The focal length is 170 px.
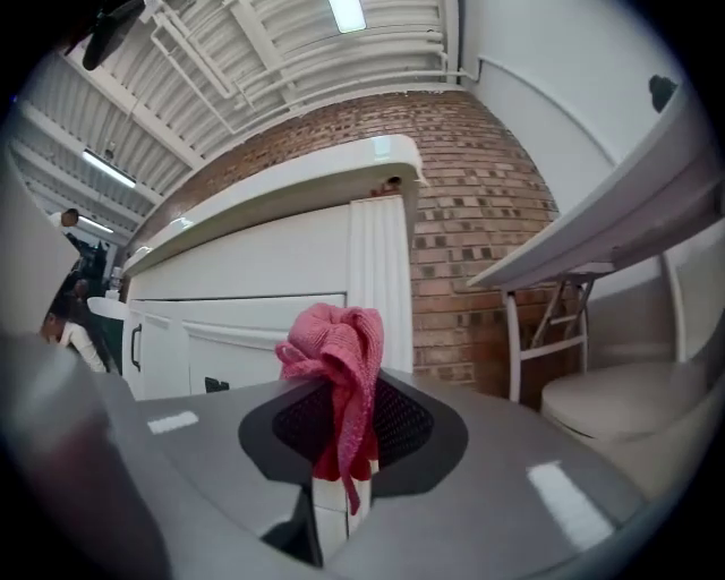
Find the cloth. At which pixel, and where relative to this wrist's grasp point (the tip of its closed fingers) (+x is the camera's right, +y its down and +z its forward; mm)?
(337, 356), offset (-6, -16, -20)

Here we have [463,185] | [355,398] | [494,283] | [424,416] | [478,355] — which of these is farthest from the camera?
[463,185]

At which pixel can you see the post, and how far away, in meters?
[380, 283], 0.136 meters

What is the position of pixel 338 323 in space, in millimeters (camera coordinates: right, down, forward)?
(-14, 22, 102)

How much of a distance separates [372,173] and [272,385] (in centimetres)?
16.9

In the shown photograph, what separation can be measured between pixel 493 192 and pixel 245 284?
3.185 ft

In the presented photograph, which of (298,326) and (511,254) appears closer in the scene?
(298,326)

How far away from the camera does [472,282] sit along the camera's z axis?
0.45m

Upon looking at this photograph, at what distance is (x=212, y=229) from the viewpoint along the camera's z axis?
0.19 metres

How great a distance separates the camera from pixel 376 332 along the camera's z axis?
9.9 cm

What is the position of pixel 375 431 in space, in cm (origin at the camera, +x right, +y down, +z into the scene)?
(1.0, 9.5, 9.3)

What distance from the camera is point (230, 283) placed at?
183mm

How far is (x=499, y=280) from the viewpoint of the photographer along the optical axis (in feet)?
1.32

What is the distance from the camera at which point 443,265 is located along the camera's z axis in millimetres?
605

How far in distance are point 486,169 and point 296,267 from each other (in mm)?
1019

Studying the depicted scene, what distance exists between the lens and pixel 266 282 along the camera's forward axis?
0.17m

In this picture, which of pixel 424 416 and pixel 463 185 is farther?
pixel 463 185

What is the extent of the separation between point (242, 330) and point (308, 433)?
14.1 cm

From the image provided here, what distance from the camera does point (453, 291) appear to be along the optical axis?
0.58 metres
